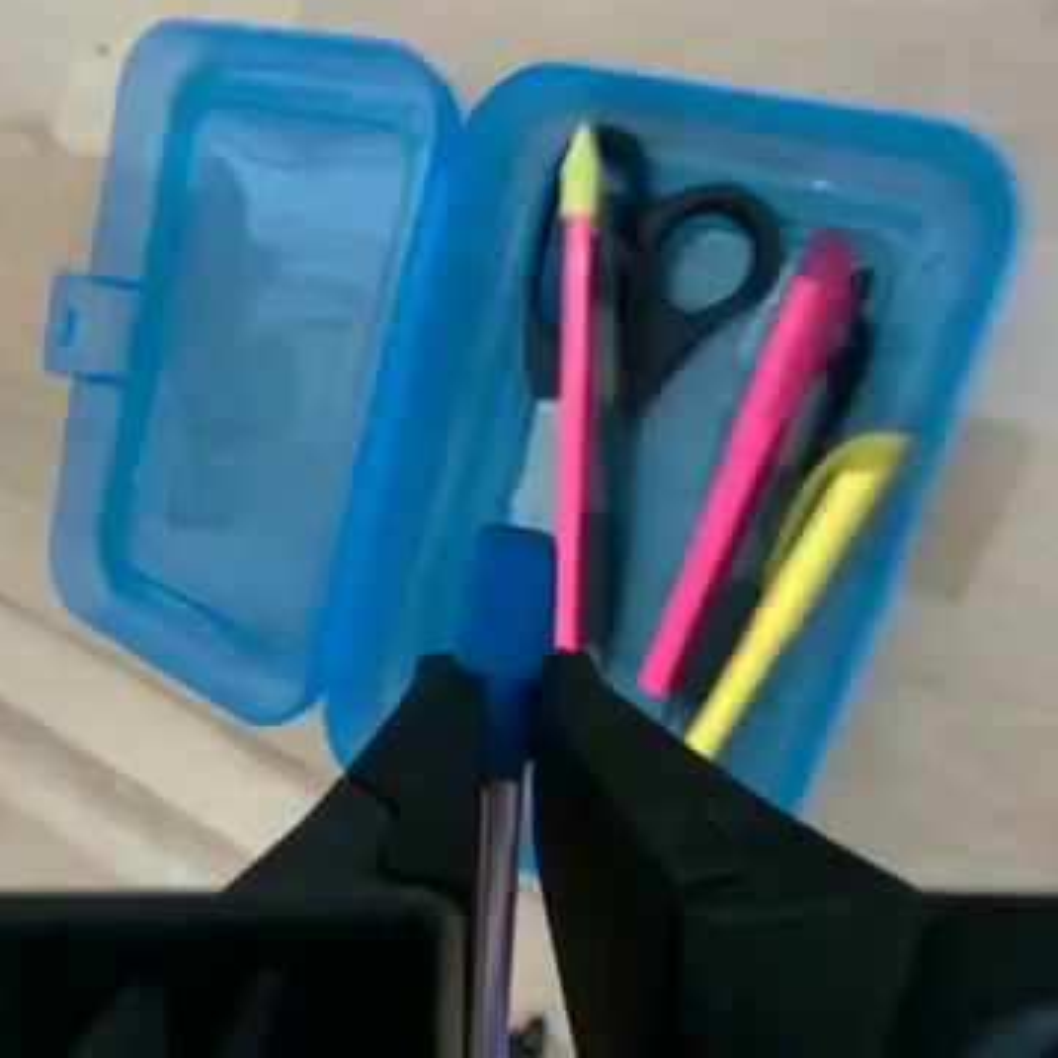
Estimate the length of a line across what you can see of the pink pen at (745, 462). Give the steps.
Real span: about 13.0 cm
Edges: (643, 686), (846, 245)
Span in pixels = sqrt((846 - 643)^2 + (686 - 245)^2) = 485 px
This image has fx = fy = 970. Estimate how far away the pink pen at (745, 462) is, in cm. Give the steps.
Depth = focal length * real span / span in pixels = 970 * 13.0 / 485 = 26.0 cm
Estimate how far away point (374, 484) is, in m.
0.284
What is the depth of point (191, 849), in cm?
38.5
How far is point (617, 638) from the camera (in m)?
0.288
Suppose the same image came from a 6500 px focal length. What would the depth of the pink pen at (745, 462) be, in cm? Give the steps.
Depth = focal length * real span / span in pixels = 6500 * 13.0 / 485 = 174.2 cm
